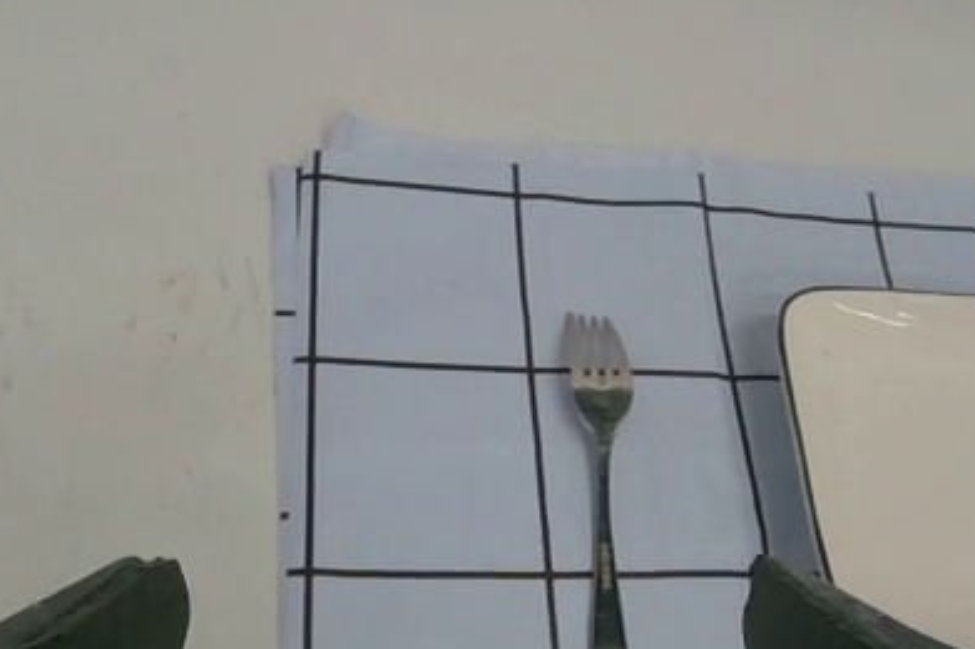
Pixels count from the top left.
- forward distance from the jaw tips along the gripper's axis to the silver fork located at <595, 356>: 18.9 cm
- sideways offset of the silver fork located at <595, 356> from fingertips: 5.1 cm to the right
